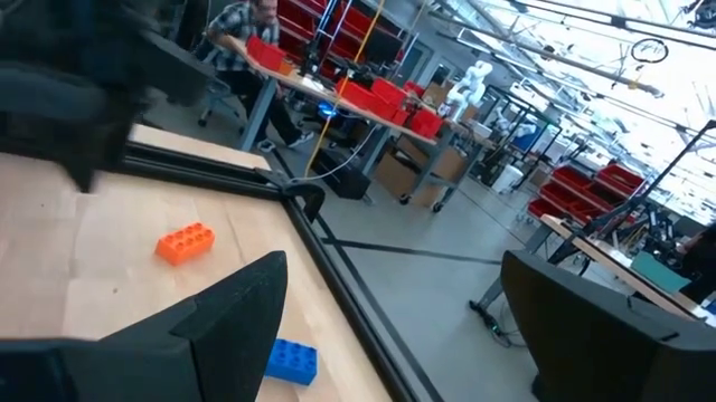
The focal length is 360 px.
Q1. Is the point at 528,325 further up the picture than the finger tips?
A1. no

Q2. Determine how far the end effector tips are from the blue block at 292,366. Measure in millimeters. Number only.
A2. 289

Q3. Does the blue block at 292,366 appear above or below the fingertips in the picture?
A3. below

